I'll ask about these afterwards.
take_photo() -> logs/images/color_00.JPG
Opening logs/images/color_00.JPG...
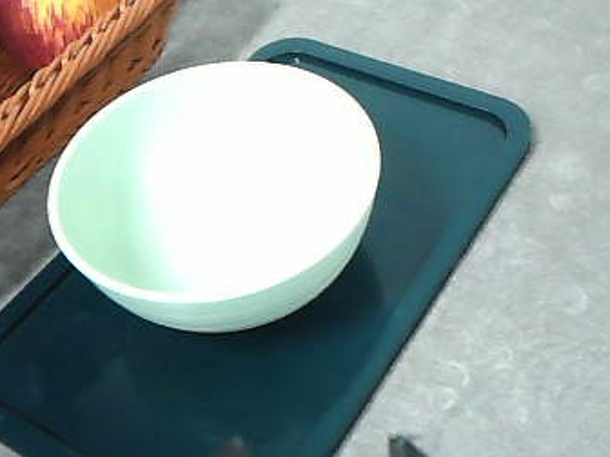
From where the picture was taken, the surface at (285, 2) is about 50.8 centimeters away.
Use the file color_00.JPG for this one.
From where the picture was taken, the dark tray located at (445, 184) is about 39.3 centimeters away.
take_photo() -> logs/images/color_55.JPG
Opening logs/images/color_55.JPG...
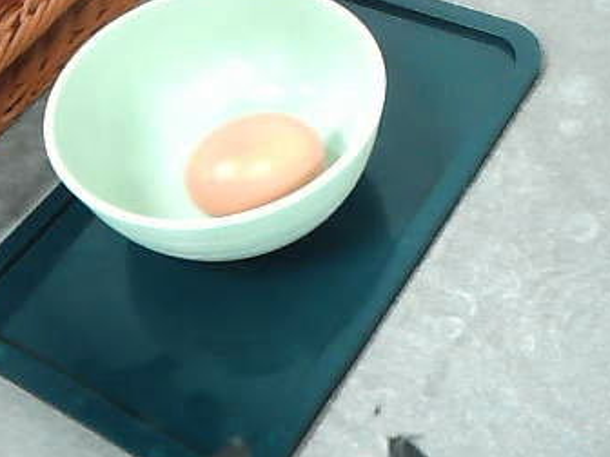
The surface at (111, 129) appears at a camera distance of 34.4 centimeters.
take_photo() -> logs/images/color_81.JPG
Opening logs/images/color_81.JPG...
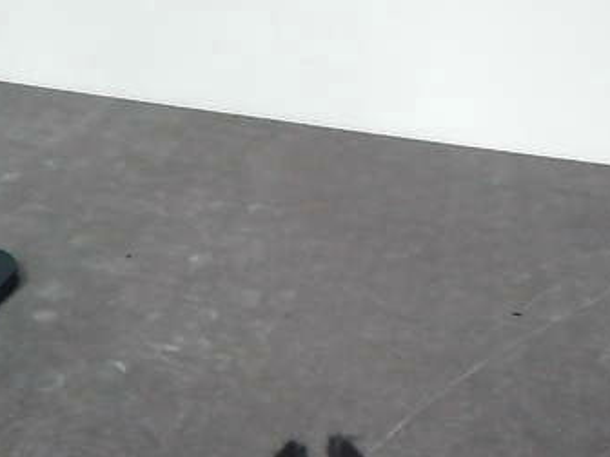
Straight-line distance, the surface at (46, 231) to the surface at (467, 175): 33.1 centimeters.
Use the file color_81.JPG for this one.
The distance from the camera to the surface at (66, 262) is 46.6 centimeters.
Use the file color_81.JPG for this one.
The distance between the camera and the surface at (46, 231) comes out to 49.9 centimeters.
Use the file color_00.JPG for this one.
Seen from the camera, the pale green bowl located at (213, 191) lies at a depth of 37.3 centimeters.
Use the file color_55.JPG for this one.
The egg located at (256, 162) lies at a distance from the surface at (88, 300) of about 9.5 centimeters.
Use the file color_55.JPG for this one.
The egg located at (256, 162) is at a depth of 32.0 centimeters.
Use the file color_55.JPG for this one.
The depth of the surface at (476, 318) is 32.2 centimeters.
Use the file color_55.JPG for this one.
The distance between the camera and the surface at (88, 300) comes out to 34.5 centimeters.
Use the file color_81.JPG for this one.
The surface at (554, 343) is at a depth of 43.7 centimeters.
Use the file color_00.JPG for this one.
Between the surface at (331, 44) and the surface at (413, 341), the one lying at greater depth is the surface at (331, 44).
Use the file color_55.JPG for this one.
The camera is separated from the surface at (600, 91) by 38.4 centimeters.
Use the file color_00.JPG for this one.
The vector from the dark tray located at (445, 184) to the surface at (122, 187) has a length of 15.1 centimeters.
